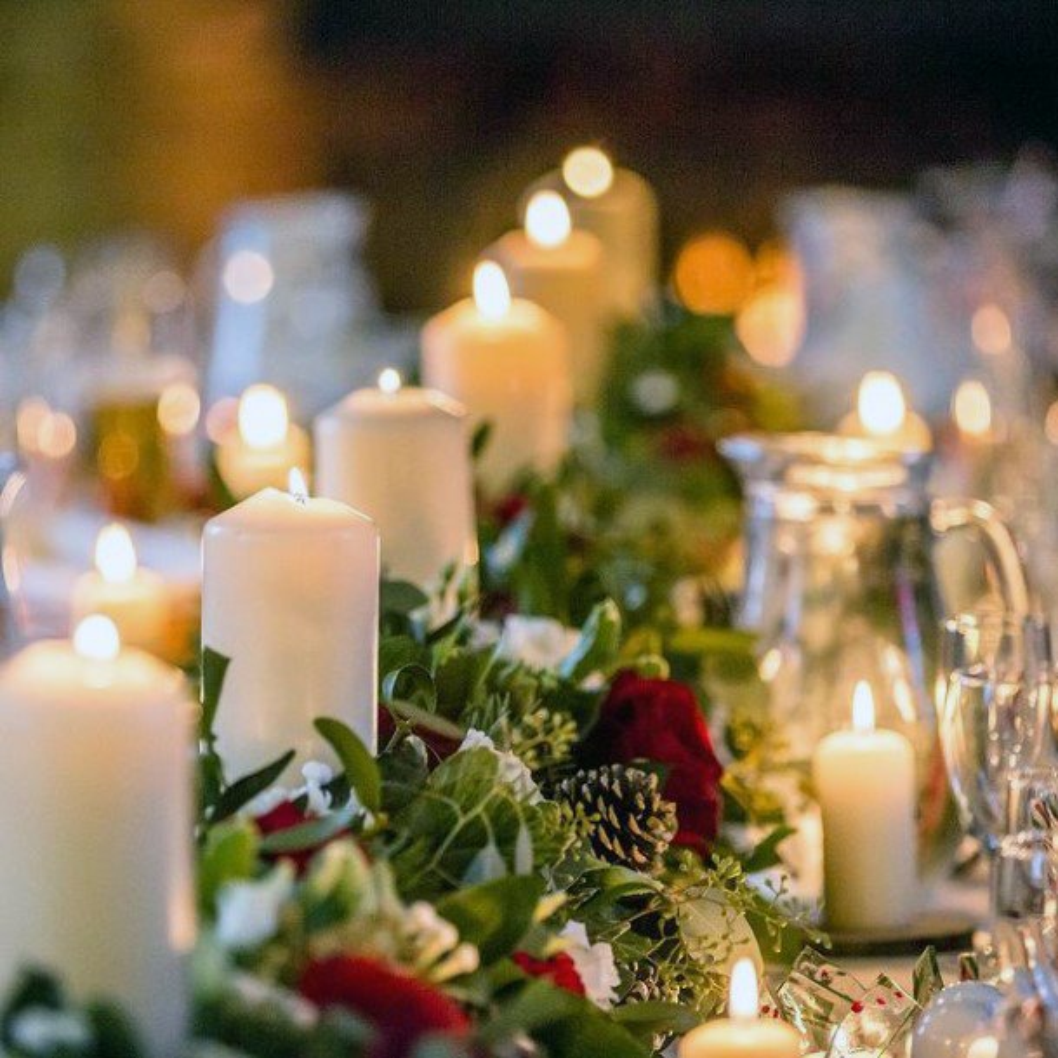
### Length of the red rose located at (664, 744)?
Around 0.08 m.

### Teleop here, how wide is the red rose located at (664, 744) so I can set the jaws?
Around 0.05 m.

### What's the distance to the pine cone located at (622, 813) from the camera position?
Around 1.43 m.

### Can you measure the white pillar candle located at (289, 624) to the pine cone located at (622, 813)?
Around 0.18 m.

